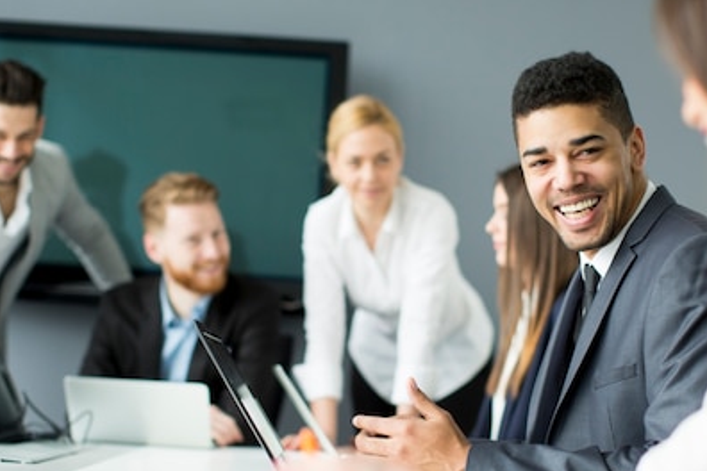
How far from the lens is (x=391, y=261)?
3603mm

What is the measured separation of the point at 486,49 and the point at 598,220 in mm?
2441

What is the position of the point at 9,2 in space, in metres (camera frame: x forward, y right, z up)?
(4.52, -1.36, 0.92)

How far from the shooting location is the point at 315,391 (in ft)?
11.3

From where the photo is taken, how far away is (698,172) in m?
4.31

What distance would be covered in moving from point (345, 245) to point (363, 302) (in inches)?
9.7

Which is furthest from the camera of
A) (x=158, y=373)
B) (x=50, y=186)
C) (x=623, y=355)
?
(x=50, y=186)

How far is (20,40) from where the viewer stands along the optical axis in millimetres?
4337

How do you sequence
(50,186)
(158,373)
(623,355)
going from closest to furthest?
(623,355) → (158,373) → (50,186)

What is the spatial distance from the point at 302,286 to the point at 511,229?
154 centimetres

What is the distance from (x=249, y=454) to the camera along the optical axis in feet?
9.00

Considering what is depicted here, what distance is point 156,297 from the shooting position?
3.41 metres

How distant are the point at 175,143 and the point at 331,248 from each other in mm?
1010

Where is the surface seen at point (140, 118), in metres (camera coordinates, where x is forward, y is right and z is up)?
(4.31, -0.81, 0.44)

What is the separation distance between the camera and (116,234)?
4.28 meters

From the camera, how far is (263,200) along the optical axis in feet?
13.9

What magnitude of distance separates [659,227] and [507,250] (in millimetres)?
985

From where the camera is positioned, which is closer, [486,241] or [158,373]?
[158,373]

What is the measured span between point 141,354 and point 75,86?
54.7 inches

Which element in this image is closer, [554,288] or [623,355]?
[623,355]

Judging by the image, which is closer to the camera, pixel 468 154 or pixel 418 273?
pixel 418 273

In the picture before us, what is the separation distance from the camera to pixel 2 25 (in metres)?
4.32

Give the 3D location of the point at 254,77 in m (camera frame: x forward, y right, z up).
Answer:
(4.26, -0.37, 0.59)
